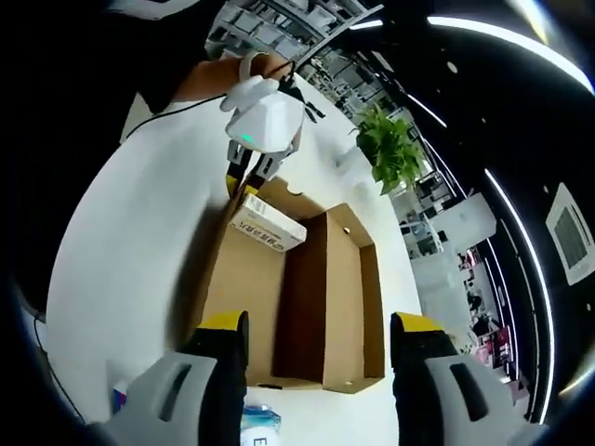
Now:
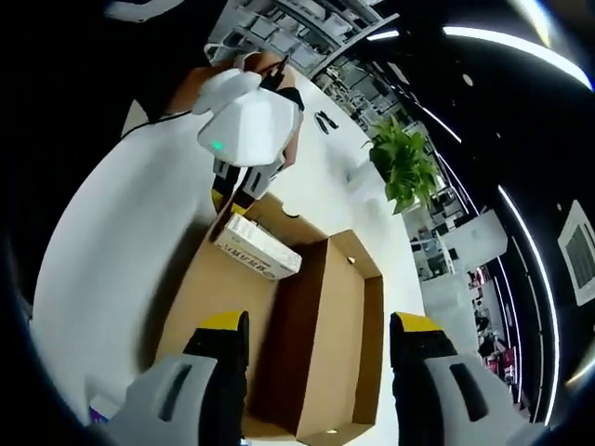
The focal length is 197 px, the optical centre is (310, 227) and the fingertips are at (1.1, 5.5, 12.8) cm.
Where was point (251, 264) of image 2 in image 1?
[263, 239]
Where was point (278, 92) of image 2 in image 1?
[290, 94]
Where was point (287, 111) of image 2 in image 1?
[298, 109]
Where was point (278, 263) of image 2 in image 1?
[288, 234]
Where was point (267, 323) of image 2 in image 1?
[280, 288]
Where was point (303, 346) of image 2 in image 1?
[314, 307]
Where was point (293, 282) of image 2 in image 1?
[299, 252]
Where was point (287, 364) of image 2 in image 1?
[299, 324]
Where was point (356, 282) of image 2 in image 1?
[353, 251]
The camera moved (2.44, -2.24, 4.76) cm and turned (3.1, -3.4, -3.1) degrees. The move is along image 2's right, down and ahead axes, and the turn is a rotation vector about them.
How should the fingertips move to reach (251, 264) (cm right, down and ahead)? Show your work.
Same point in image 1: (263, 239)
Lens distortion: small
Corrected for the turn = (263, 239) rotated by (-3.1, 3.4, 3.1) degrees = (274, 247)
Parallax in x = 274 − 251 = 23 px
Pixels from centre = 274 − 310 = -36 px
Depth = (focal length × move right − pixels from centre × move ahead) ÷ parallax = (197 × 2.44 − (-36) × 4.76) ÷ 23 = (480.68 − (-171.36)) ÷ 23 = 652.04 ÷ 23 = 28.3 cm
Right of the camera ≈ -9.0 cm
Down from the camera ≈ 5.6 cm
From the fingertips = (right, down, depth) − fingertips = (-9.0, 5.6, 28.3) − (1.1, 5.5, 12.8) = (-10.1, 0.1, 15.5) cm
If I closed now, would that point be between the fingertips? no
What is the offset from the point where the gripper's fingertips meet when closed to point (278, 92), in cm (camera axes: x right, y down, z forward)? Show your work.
Same point in image 1: (290, 94)
Lens distortion: too large to triangulate
Depth ≈ 16.6 cm
Right of the camera ≈ -3.4 cm
Down from the camera ≈ -14.0 cm
From the fingertips = (right, down, depth) − fingertips = (-3.4, -14.0, 16.6) − (1.1, 5.5, 12.8) = (-4.5, -19.5, 3.8) cm
If I closed now, would that point be between the fingertips? no
